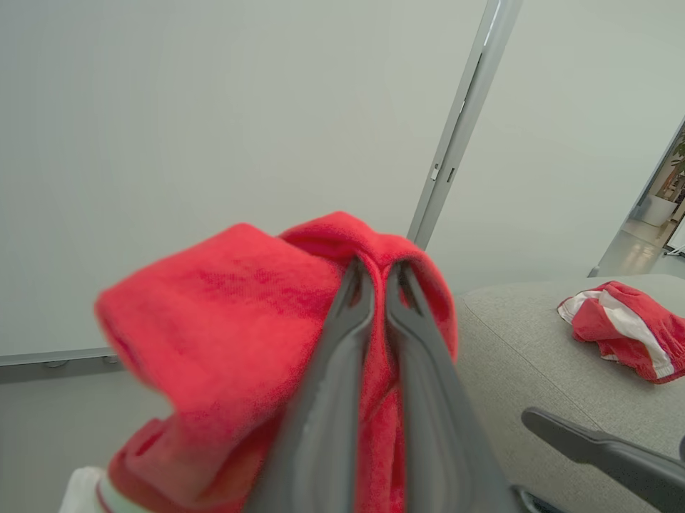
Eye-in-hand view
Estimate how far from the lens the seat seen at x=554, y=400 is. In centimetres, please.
Approximately 42.3 centimetres.
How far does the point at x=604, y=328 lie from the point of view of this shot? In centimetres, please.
Approximately 43.8 centimetres.
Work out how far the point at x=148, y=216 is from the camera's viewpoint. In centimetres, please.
Approximately 54.4 centimetres.
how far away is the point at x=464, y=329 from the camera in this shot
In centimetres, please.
Approximately 54.2 centimetres.
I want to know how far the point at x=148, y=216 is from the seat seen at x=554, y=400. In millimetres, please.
Approximately 624 millimetres.
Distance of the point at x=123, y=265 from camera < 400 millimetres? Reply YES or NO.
NO.
